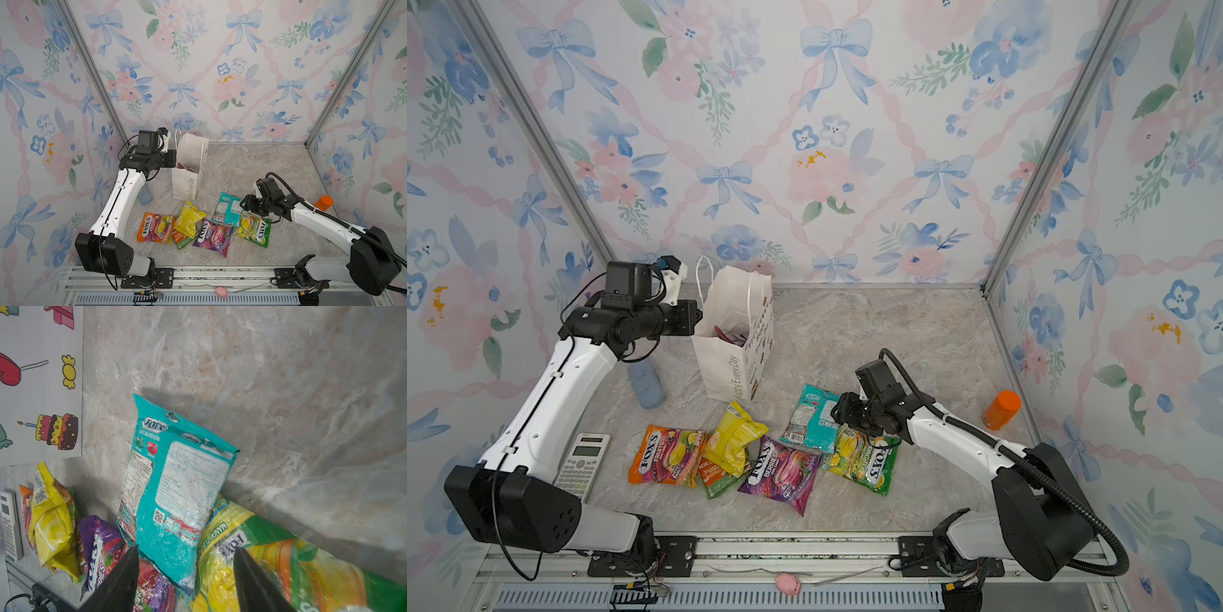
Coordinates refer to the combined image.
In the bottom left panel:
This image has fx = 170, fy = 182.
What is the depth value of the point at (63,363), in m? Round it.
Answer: 0.22
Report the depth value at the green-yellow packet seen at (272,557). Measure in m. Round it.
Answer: 0.12
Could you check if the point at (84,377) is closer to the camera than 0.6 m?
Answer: Yes.
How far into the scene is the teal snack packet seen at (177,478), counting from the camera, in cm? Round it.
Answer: 15
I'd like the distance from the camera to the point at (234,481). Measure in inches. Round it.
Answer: 7
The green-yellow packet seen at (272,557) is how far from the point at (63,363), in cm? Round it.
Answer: 31
